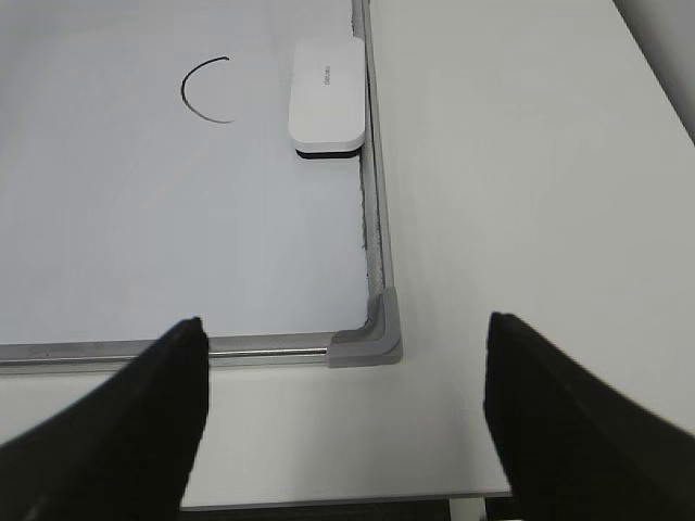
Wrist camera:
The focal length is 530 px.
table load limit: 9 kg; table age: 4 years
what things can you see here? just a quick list whiteboard, eraser, white table, two dark gripper fingers
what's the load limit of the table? the table's load limit is 9 kg.
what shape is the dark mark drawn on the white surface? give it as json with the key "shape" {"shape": "open curve, like a letter c"}
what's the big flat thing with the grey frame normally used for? it's a whiteboard, normally used for writing and drawing with dry-erase markers.
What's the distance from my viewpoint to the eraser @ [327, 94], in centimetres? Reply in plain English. The eraser @ [327, 94] is at a depth of 45.2 centimeters.
